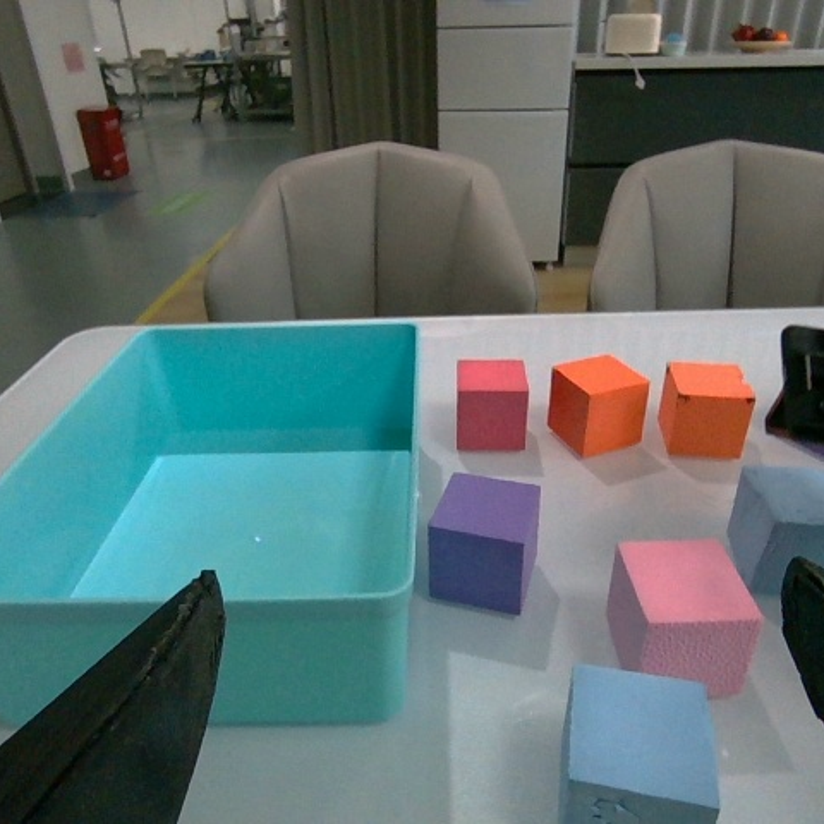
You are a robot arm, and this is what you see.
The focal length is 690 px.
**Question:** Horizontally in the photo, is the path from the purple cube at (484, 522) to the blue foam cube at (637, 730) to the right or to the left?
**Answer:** right

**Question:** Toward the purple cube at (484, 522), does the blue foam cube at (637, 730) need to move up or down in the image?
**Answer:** up

